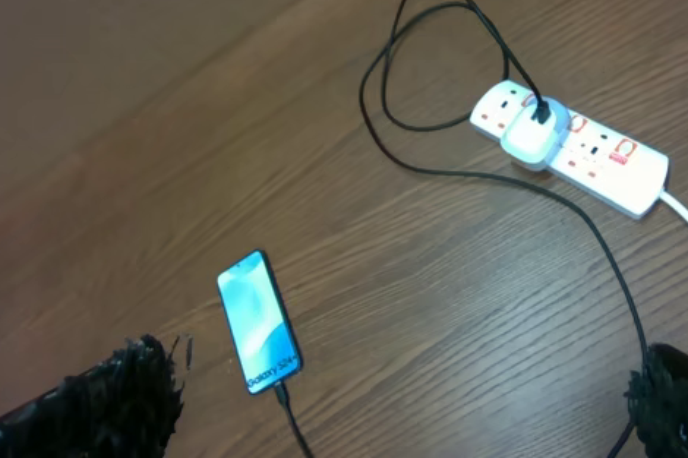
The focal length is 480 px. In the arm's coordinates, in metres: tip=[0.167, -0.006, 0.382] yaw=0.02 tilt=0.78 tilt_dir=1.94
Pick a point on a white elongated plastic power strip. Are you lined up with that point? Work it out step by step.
White elongated plastic power strip: pixel (597, 158)
Spot straight below the gripper: (548, 345)
Error right in the picture ≈ 0.061 m
Error up in the picture ≈ 0.178 m
Picture right, in the arm's axes = (cos(yaw), sin(yaw)) = (cos(0.02), sin(0.02)) = (1.000, 0.020)
Picture up, in the arm's axes = (-sin(yaw), cos(yaw)) = (-0.020, 1.000)
Move = error right × picture right + error up × picture up = 0.061 × (1.000, 0.020) + 0.178 × (-0.020, 1.000) = (0.057, 0.179) m
New position = tip + move = (0.167, -0.006) + (0.057, 0.179) = (0.224, 0.173) m
Length of the move = √(0.057² + 0.179²) = 0.188 m
Lined up (within 0.02 m)? 0.188 ≥ 0.02, so no
